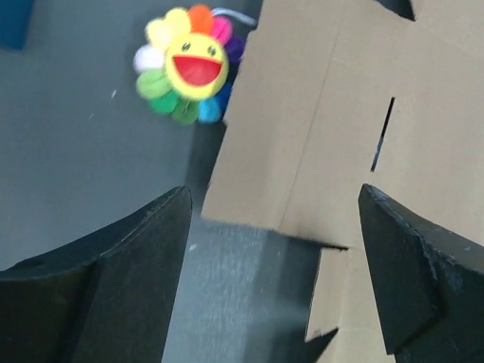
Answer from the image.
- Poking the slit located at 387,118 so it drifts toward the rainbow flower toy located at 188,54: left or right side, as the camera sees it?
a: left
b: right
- b
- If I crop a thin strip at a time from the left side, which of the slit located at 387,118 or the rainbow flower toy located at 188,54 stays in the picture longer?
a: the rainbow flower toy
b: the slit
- b
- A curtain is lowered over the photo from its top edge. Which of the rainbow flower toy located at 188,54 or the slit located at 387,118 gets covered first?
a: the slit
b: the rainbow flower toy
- b
